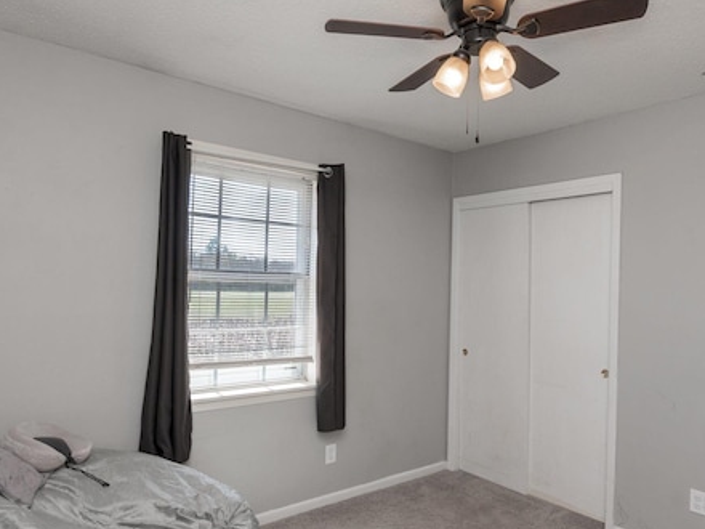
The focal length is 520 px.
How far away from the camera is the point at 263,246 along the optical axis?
3.24 meters

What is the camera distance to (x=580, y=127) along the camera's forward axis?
3264 mm

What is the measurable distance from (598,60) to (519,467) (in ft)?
8.86

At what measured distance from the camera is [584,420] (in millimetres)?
3225

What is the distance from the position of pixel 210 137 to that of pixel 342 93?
0.78 metres

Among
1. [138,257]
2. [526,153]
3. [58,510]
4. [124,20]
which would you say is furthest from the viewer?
[526,153]

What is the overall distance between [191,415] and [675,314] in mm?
2720

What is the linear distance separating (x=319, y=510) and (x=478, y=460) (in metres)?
1.31

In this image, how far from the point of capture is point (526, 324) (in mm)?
3608

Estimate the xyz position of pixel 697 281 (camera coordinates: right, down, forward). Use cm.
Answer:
(187, 9, 264)

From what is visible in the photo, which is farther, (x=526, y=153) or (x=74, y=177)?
(x=526, y=153)

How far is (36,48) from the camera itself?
257cm

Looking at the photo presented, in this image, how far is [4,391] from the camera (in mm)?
2461

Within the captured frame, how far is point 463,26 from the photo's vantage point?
1.74 meters

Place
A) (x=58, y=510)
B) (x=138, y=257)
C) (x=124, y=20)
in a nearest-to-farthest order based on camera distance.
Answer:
1. (x=58, y=510)
2. (x=124, y=20)
3. (x=138, y=257)

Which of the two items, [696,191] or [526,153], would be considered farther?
[526,153]

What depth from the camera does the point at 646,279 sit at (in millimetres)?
2874

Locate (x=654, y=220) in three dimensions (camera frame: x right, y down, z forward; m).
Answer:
(1.74, -0.25, 2.85)

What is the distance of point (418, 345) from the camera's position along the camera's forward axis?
3910 mm

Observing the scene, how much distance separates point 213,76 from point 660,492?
3.35m

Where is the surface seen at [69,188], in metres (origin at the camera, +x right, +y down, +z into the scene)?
(-1.34, -0.36, 2.64)

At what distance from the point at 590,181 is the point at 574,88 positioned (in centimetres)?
69
